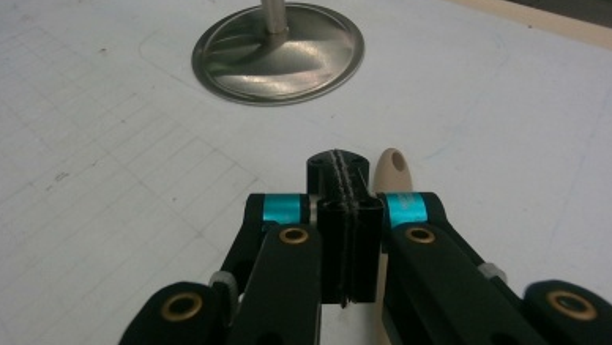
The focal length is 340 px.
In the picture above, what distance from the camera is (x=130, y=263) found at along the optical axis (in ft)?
0.60

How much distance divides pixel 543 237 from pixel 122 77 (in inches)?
12.48

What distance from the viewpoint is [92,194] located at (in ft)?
0.69

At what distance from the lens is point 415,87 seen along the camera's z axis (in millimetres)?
258

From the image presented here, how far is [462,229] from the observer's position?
7.39 inches

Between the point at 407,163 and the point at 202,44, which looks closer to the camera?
the point at 407,163

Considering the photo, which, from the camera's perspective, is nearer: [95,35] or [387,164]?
[387,164]

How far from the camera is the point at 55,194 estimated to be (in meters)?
0.21

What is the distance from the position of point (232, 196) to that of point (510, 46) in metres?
0.26

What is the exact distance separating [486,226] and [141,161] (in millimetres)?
215

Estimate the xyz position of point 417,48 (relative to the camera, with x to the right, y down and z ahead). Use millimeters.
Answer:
(93, -105, 287)

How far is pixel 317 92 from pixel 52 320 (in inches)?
8.23

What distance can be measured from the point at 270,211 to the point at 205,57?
0.24 m

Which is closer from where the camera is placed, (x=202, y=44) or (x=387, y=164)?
(x=387, y=164)

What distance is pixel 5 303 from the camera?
0.17 meters

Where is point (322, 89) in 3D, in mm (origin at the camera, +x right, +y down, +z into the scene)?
(12, -63, 256)

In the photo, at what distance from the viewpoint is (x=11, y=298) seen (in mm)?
176

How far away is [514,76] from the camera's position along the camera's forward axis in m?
0.26

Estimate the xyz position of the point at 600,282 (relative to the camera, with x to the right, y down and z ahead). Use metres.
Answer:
(0.142, 0.053, 0.168)

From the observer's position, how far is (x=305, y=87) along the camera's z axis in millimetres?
257

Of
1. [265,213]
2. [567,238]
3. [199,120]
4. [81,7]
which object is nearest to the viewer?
[265,213]

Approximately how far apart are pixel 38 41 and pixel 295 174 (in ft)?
0.99

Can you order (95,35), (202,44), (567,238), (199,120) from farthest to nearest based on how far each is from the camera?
1. (95,35)
2. (202,44)
3. (199,120)
4. (567,238)
